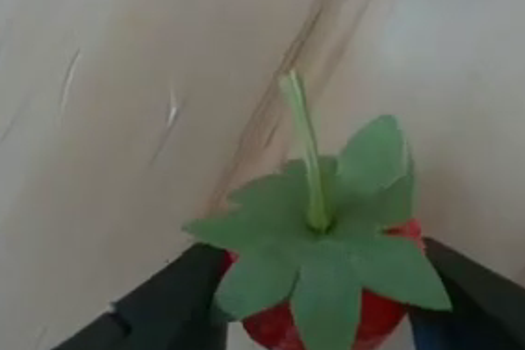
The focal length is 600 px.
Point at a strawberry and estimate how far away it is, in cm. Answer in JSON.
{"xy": [329, 271], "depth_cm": 8.5}
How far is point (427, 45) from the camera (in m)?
0.108
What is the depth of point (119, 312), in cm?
7.4
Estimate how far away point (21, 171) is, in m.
0.106
